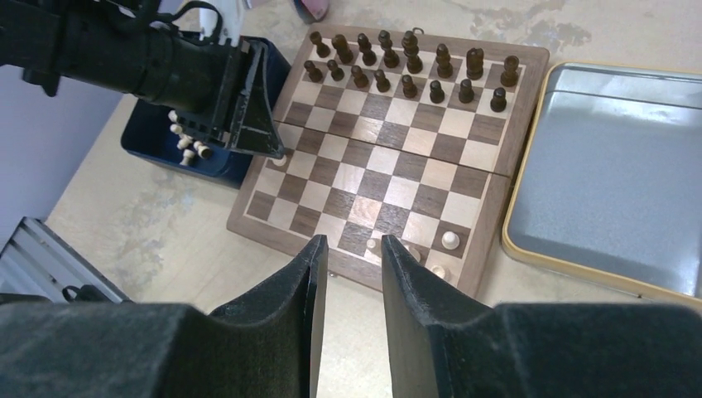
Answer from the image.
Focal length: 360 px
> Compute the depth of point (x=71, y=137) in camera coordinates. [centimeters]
It's roughly 56.9 centimeters from the lens.
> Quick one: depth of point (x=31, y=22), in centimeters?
The camera is 20.9 centimeters from point (x=31, y=22).
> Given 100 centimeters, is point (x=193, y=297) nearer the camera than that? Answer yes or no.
yes
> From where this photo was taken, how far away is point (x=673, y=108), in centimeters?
That's 33.2 centimeters.
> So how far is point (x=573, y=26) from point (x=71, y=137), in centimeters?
Around 72.2 centimeters.
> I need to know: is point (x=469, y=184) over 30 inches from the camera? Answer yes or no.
no
